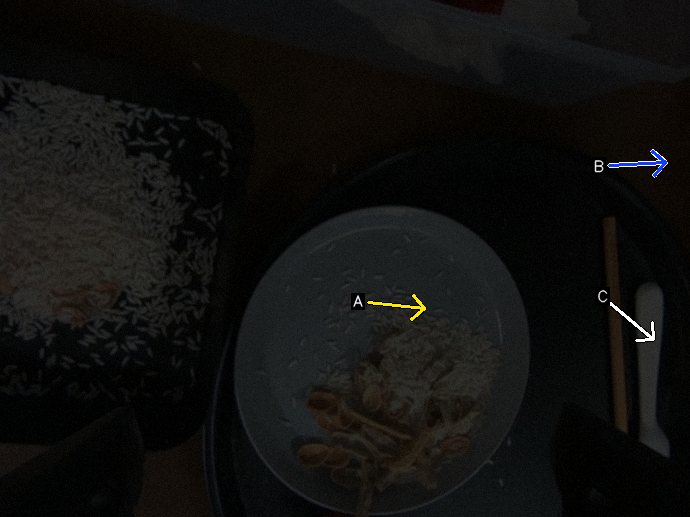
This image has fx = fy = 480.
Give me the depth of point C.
35.1 centimeters

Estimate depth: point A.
30.6 centimeters

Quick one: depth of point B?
36.1 centimeters

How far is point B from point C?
13.4 centimeters

